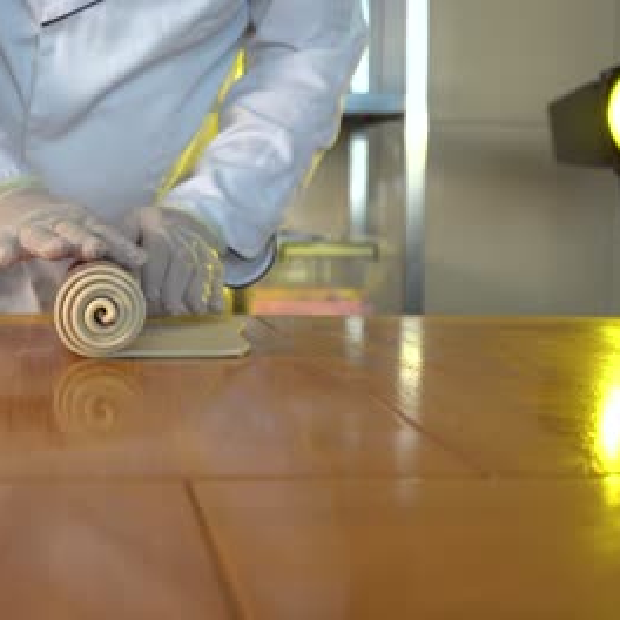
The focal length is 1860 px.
Q: Range to the white glove seen at (38, 226)? Answer in a sentence.
A: The camera is 1.69 metres from the white glove seen at (38, 226).
Q: Find the depth of the rolled croissant dough seen at (125, 325). Answer in a sentence.
A: That's 1.52 metres.
Q: Where along the depth axis is point (109, 146), counting from the camera? Answer in a sentence.
A: Point (109, 146) sits about 2.25 metres away.
Q: Estimate depth: point (536, 186). Tell me briefly.
A: About 4.04 metres.
